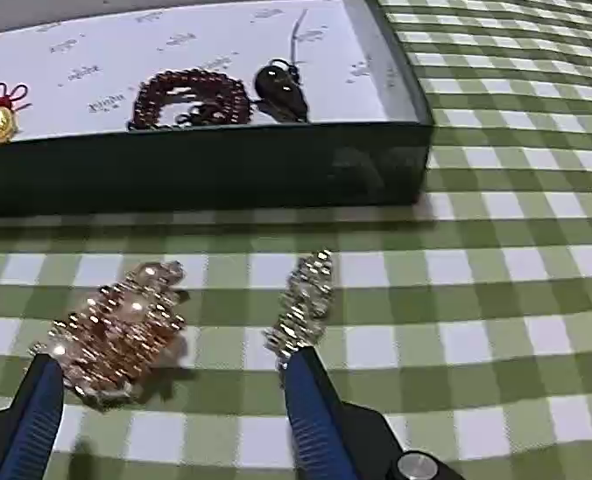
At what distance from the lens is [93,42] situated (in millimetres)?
288

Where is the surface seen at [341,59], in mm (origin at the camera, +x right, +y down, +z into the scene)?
(26, -90, 261)

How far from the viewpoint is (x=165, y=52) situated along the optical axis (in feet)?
0.891

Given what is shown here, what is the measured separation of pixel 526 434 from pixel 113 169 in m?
0.150

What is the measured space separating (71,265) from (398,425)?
115mm

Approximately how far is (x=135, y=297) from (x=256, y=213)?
0.193 ft

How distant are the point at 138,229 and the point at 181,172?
0.086 feet

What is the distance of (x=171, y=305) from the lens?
143 mm

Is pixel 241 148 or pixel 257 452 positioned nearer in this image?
pixel 257 452

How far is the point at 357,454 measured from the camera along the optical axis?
0.087 metres

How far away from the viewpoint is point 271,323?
153mm

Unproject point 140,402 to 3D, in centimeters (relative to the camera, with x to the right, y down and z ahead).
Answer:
(-4.0, 4.4, 13.4)

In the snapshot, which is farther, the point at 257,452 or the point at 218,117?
the point at 218,117

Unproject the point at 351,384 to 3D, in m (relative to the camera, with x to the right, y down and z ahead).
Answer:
(0.016, 0.038, 0.140)

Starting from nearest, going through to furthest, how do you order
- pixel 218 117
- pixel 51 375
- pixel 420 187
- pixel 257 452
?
pixel 51 375
pixel 257 452
pixel 420 187
pixel 218 117

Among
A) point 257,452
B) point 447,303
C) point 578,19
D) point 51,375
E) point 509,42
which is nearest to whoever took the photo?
point 51,375

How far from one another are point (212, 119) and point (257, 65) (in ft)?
0.229

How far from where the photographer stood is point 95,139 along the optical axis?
0.520ft

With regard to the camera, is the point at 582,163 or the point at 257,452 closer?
the point at 257,452

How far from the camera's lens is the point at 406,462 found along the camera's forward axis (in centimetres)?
8.2

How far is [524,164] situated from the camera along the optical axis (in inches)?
8.12

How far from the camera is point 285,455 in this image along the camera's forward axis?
0.125 meters

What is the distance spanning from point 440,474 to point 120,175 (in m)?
0.137
